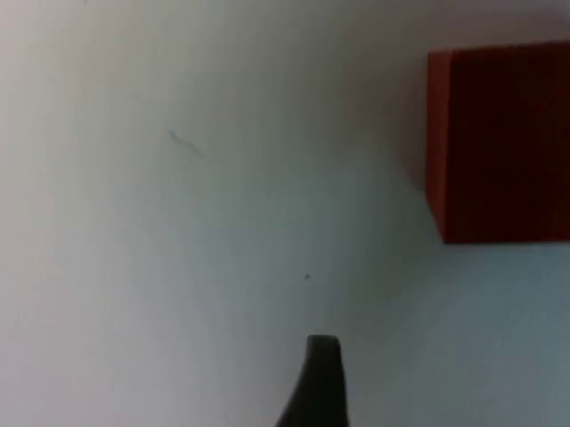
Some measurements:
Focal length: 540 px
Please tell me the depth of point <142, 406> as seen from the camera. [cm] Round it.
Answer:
24 centimeters
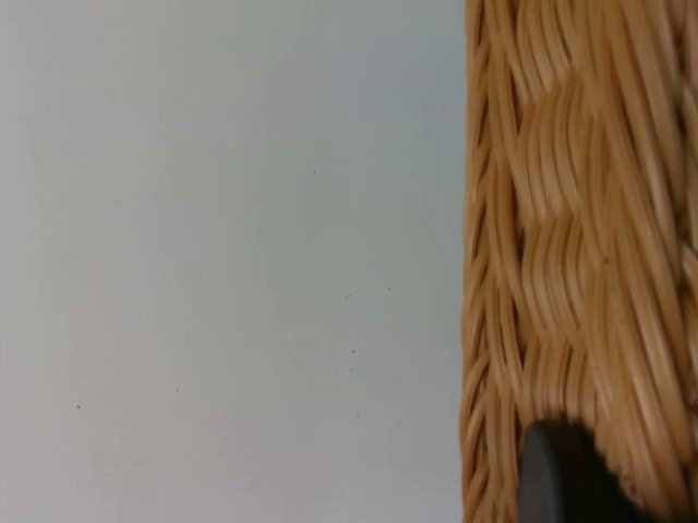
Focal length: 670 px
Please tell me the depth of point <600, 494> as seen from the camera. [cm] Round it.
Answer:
9 centimeters
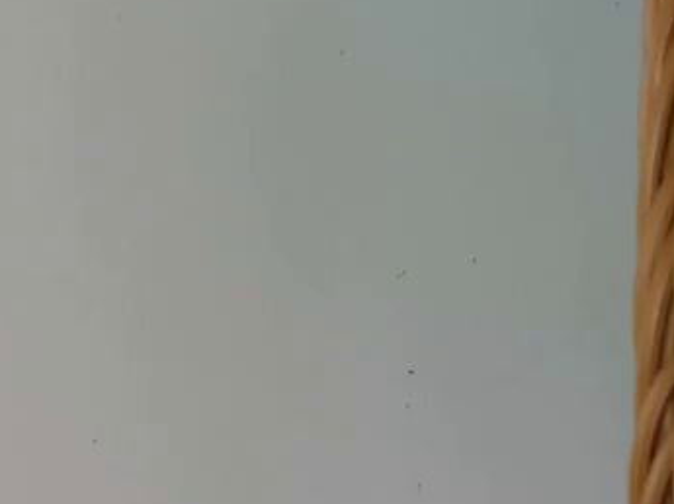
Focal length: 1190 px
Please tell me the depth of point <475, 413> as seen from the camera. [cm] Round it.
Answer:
30 centimeters
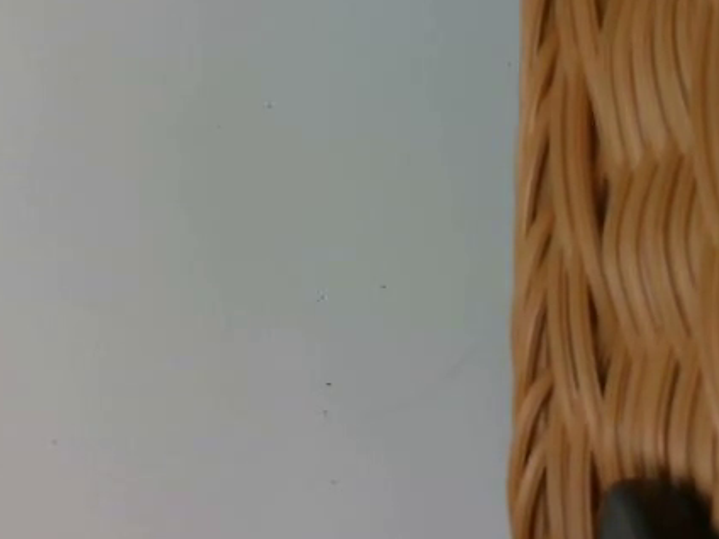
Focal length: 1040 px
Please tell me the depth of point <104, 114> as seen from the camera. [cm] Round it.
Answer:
28 centimeters
